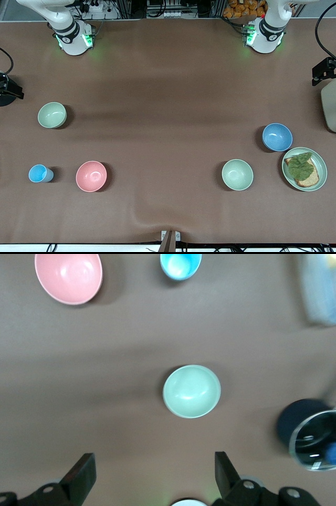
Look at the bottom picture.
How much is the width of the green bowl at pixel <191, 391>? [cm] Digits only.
14.4
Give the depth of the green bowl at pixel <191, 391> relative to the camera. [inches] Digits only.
21.2
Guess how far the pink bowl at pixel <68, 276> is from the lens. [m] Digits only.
0.449
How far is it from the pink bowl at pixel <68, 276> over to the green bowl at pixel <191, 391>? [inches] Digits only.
15.6
